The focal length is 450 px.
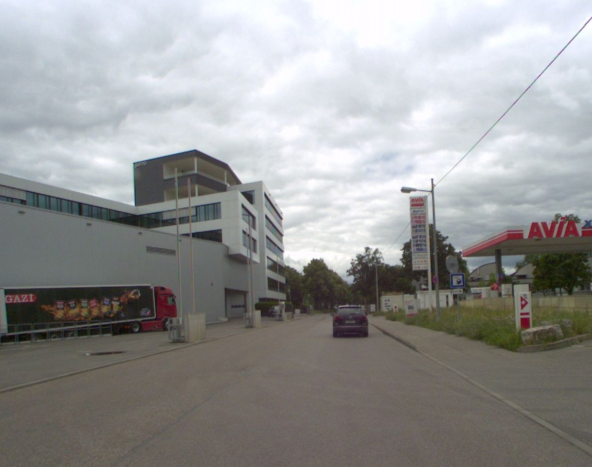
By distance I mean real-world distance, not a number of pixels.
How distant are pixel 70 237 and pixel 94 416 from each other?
34.6 meters

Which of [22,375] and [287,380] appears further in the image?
[22,375]

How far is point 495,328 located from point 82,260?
34.0 metres

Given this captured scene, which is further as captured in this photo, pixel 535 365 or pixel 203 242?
pixel 203 242

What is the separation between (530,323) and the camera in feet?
47.8

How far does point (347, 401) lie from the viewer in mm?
6684

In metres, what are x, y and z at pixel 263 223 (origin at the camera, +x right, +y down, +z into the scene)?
(-5.19, -1.27, 77.01)

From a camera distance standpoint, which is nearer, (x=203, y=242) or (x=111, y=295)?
(x=111, y=295)

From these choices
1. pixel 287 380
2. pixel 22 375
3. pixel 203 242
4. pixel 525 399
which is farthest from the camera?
pixel 203 242

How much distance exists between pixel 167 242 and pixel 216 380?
130 feet

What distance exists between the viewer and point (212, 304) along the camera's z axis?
172ft

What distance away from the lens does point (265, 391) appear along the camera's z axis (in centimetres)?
789

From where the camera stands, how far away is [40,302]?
99.5 ft

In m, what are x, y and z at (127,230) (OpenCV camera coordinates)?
(-15.01, -0.07, 42.73)

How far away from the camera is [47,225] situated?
36145mm

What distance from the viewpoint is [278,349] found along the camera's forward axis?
1622cm

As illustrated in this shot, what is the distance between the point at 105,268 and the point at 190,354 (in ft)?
90.5

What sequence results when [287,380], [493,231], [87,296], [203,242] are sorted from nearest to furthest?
[287,380]
[493,231]
[87,296]
[203,242]

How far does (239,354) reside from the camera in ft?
48.1

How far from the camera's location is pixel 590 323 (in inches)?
525

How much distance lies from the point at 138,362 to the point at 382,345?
8.59 meters

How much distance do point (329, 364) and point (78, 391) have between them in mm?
5687

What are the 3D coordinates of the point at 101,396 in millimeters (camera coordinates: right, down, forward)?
(-3318, 2787, 7732)
